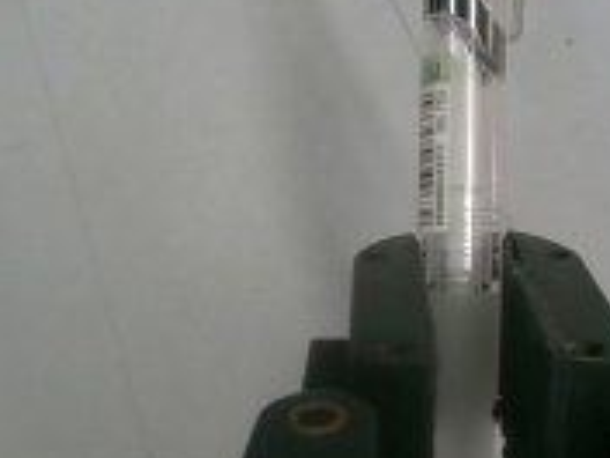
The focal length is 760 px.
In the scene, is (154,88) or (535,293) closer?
(535,293)

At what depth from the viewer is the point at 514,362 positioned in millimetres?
82

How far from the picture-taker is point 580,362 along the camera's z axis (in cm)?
6.9

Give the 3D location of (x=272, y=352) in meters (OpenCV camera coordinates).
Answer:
(-0.007, 0.027, 0.166)

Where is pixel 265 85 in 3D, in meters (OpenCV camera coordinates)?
(-0.009, -0.036, 0.194)

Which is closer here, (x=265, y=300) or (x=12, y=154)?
(x=265, y=300)

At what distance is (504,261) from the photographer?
0.088m

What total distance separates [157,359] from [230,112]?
63 mm

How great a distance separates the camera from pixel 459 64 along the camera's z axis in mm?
86

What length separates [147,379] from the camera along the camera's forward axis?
0.167 meters

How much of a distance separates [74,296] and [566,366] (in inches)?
5.19

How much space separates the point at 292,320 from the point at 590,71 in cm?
9.8

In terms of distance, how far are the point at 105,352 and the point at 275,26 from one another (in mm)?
93

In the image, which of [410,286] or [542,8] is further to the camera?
[542,8]

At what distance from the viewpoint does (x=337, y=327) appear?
16.6 centimetres

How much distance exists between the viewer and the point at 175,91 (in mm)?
196

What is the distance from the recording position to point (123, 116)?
0.195 metres
